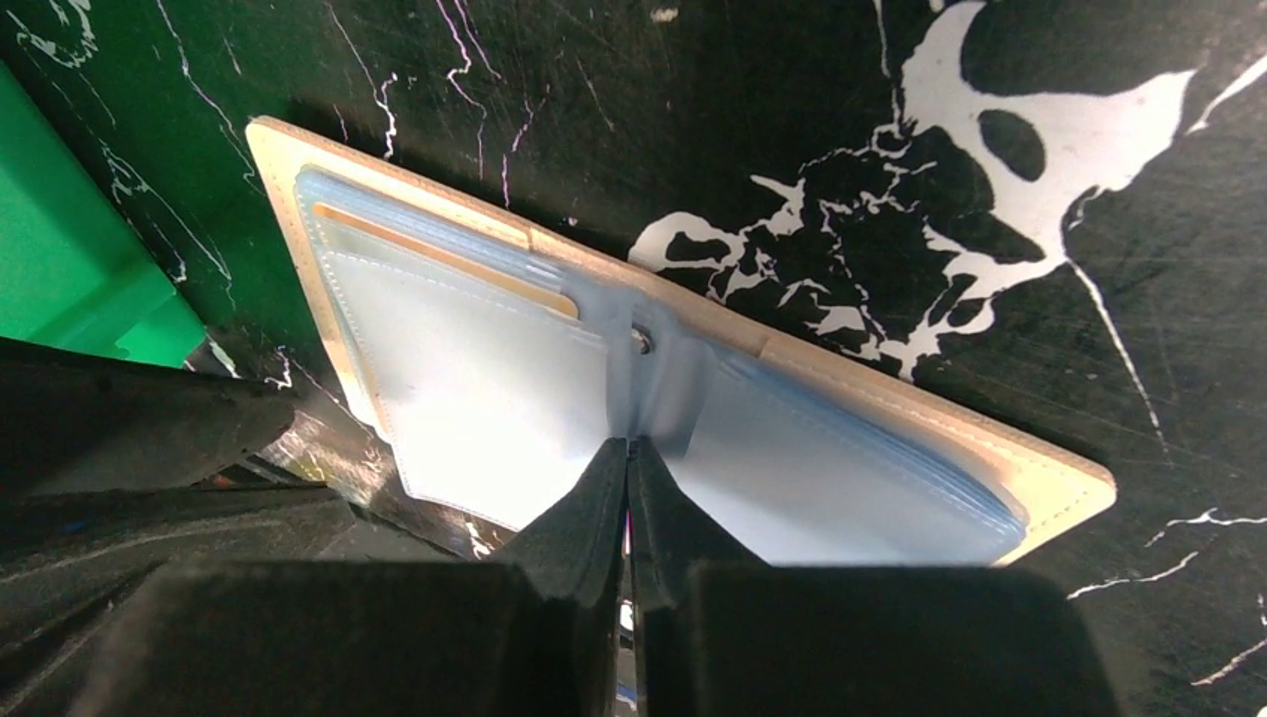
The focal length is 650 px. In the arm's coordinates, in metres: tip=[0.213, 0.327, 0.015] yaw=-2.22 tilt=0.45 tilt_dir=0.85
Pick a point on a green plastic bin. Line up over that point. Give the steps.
Green plastic bin: at (94, 302)
Spot straight below the gripper: (632, 437)
Error right in the picture ≈ -0.147 m
Error up in the picture ≈ 0.007 m
Picture right, in the arm's axes = (cos(yaw), sin(yaw)) = (cos(-2.22), sin(-2.22)) = (-0.605, -0.797)
Picture up, in the arm's axes = (-sin(yaw), cos(yaw)) = (0.797, -0.605)
Move = error right * picture right + error up * picture up = -0.147 * (-0.605, -0.797) + 0.007 * (0.797, -0.605) = (0.095, 0.113) m
Target = tip + move = (0.213, 0.327) + (0.095, 0.113) = (0.308, 0.440) m
Length of the move = sqrt(0.095^2 + 0.113^2) = 0.148 m
Lined up already (within 0.02 m)? 0.148 >= 0.02, so no
